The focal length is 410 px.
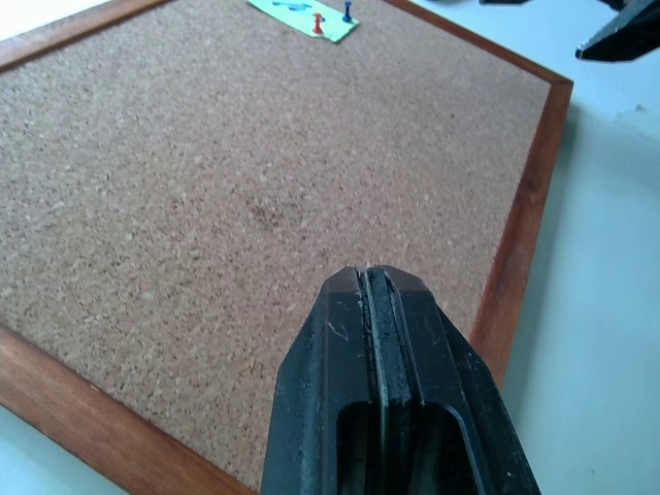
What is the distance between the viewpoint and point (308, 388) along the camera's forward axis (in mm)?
64

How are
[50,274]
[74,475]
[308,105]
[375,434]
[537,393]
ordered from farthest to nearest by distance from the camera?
[308,105]
[537,393]
[50,274]
[74,475]
[375,434]

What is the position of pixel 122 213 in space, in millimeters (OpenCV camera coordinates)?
(-88, -15, 170)

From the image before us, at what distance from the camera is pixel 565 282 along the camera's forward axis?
0.214 meters

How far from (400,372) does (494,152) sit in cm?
23.4

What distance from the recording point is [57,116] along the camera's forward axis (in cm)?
19.4

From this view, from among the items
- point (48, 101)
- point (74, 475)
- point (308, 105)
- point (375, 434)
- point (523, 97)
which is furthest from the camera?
point (523, 97)

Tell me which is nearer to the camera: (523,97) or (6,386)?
(6,386)

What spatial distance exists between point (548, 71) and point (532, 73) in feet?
0.047

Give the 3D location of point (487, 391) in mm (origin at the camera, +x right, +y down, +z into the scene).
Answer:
(25, 22, 63)

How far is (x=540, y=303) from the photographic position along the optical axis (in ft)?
0.659

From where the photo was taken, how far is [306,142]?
0.735 feet

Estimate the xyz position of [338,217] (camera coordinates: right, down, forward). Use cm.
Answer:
(0.4, -1.5, 19.8)

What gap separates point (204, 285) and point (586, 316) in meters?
0.186

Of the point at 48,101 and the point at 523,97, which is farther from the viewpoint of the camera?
the point at 523,97

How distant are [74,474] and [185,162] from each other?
0.438 ft

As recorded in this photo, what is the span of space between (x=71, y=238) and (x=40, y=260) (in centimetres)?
1.3

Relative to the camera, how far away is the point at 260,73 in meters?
0.252

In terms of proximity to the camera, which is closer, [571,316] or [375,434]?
[375,434]

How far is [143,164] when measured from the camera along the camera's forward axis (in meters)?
0.188

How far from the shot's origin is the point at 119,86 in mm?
216

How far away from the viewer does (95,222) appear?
0.541ft

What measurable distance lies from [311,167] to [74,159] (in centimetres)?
11.0
